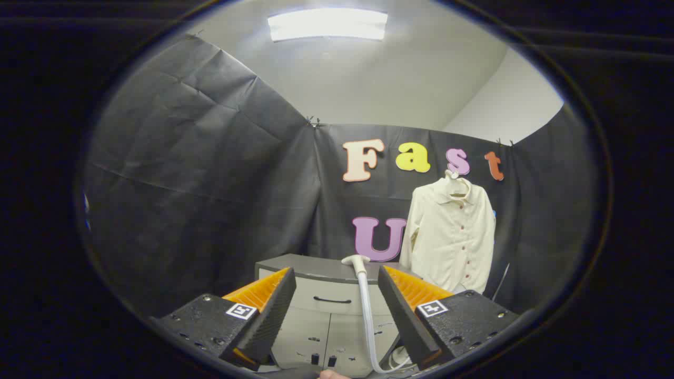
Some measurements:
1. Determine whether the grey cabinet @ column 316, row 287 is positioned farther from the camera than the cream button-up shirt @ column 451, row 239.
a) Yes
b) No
b
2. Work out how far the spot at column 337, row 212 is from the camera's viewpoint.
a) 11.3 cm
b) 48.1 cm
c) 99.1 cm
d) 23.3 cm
c
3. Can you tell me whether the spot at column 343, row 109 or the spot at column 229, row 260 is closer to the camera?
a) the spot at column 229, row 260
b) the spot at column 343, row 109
a
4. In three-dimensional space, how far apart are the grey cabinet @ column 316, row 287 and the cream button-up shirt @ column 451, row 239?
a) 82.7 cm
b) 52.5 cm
b
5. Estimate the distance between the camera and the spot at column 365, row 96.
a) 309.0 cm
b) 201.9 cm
b
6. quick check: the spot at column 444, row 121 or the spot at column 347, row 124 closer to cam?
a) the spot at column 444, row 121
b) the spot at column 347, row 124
b
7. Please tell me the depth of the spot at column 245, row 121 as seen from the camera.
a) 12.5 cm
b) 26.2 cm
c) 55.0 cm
c
